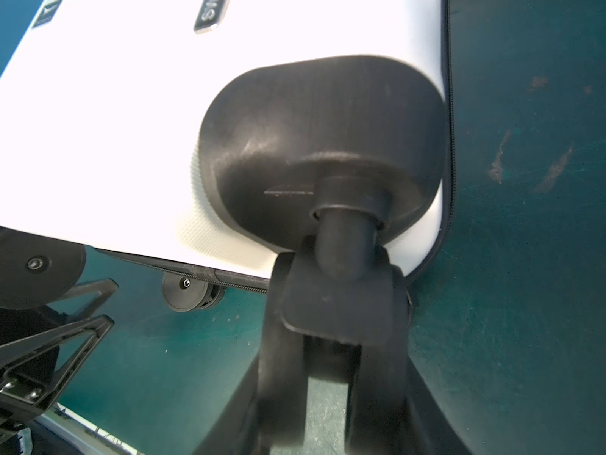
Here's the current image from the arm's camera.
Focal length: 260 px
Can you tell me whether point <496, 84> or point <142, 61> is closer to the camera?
point <142, 61>
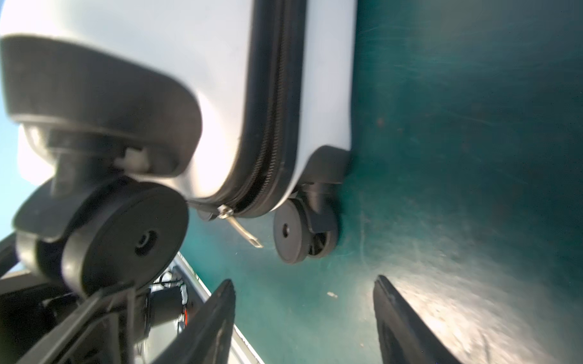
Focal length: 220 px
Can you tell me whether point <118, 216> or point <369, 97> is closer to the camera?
point <118, 216>
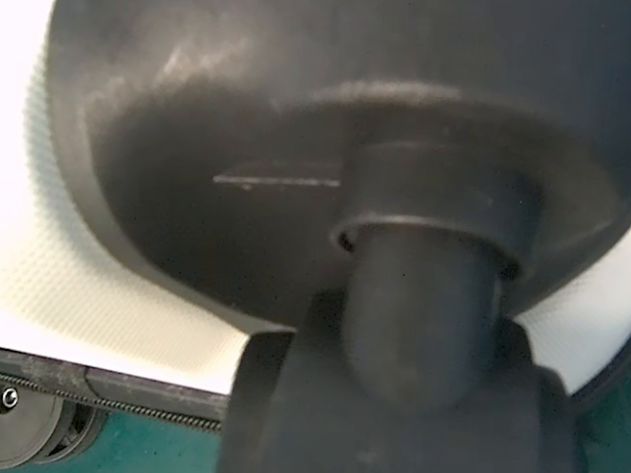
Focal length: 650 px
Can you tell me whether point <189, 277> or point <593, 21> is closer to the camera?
point <593, 21>
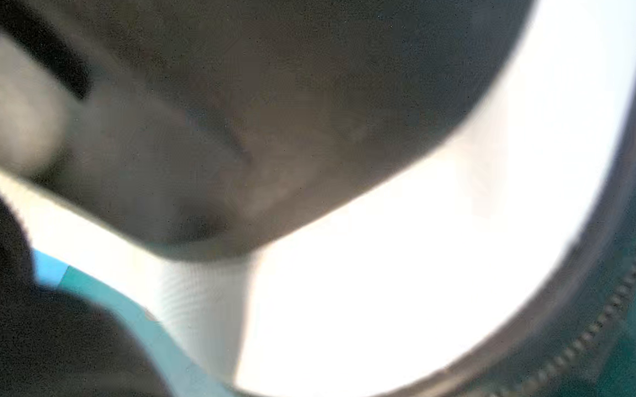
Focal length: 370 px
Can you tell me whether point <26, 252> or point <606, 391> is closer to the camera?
point <26, 252>
